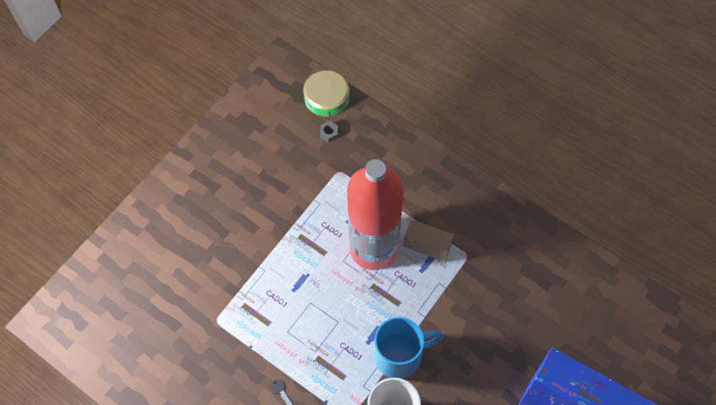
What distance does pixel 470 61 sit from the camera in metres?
2.815

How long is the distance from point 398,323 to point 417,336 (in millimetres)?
38

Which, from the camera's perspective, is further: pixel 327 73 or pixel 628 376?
pixel 327 73

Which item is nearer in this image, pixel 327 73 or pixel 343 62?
pixel 327 73

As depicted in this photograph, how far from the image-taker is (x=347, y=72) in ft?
9.196

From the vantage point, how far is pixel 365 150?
180.5cm

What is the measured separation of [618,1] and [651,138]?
464 millimetres

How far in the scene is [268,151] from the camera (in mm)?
1805

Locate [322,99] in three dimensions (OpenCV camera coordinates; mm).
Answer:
(-65, -192, 1810)

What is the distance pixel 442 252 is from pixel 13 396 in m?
1.305

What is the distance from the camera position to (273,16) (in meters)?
2.885

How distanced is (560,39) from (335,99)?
4.084 feet

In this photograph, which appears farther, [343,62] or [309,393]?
[343,62]

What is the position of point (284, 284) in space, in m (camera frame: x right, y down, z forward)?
(-0.127, 0.143, 1.697)

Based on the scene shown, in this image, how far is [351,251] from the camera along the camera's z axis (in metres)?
1.691

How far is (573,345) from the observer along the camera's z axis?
1648 millimetres

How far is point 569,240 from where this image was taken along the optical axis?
1.727m
